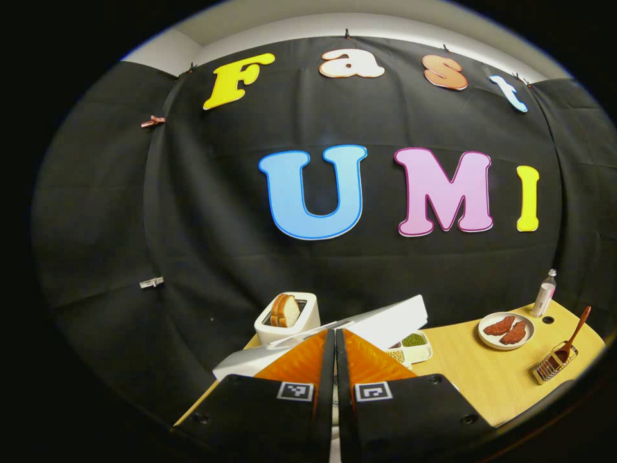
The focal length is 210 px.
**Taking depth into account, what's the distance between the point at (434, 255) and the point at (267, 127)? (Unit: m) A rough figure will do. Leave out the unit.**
0.70

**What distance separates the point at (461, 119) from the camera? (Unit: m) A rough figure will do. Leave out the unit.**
0.45

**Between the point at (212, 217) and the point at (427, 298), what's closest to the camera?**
point at (427, 298)

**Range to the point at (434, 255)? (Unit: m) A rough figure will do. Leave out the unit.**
0.53

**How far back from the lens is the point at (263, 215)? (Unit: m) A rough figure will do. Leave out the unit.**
0.62

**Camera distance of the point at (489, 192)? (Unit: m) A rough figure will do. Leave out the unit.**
0.45

